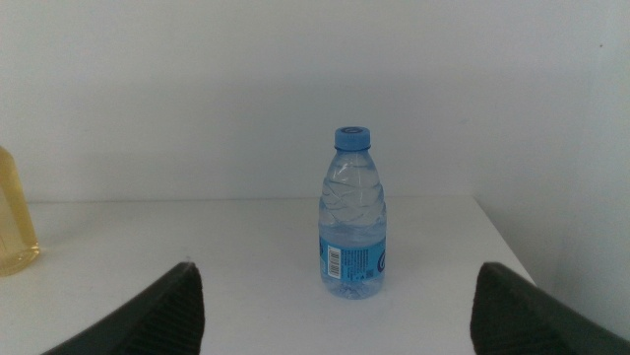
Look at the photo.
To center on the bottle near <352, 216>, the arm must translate right.
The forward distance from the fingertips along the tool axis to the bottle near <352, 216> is 0.260 meters.
